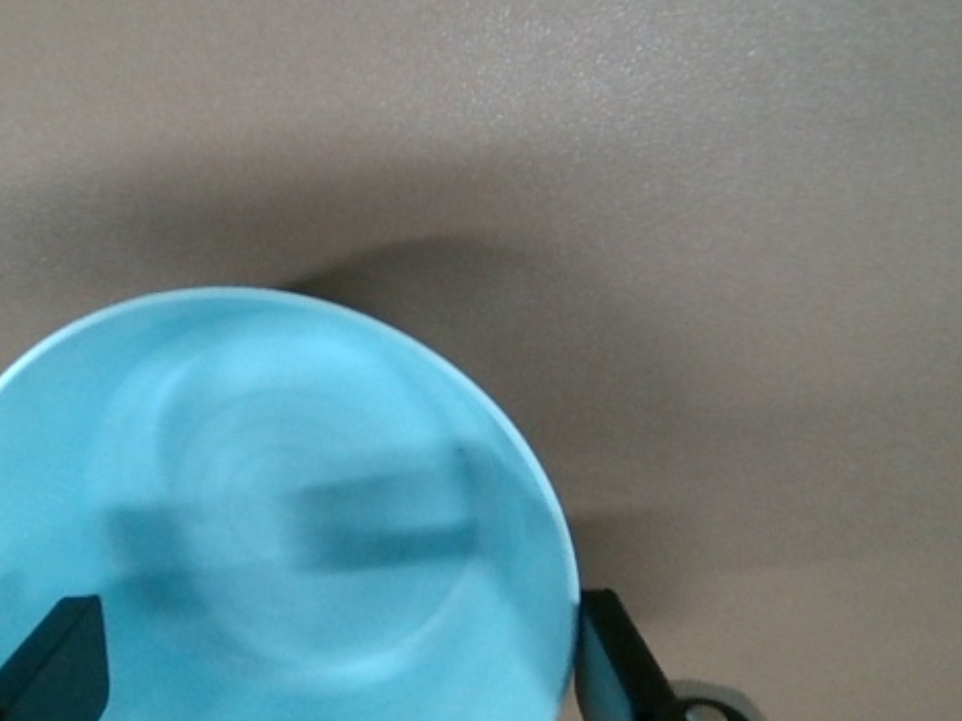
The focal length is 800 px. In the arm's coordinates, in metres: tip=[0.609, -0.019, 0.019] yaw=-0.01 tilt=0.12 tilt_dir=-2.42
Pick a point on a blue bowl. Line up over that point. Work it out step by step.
Blue bowl: pixel (314, 528)
Spot straight below the gripper: (355, 562)
Gap right in the picture ≈ -0.010 m
Gap up in the picture ≈ 0.008 m
Picture right, in the arm's axes = (cos(yaw), sin(yaw)) = (cos(-0.01), sin(-0.01)) = (1.000, -0.010)
Picture up, in the arm's axes = (-sin(yaw), cos(yaw)) = (0.010, 1.000)
Move = gap right × picture right + gap up × picture up = -0.010 × (1.000, -0.010) + 0.008 × (0.010, 1.000) = (-0.010, 0.008) m
Target = tip + move = (0.609, -0.019) + (-0.010, 0.008) = (0.599, -0.011) m
Distance to move = √((-0.010)² + 0.008²) = 0.013 m
Lined up to begin with (within 0.02 m)? 0.013 < 0.02, so yes
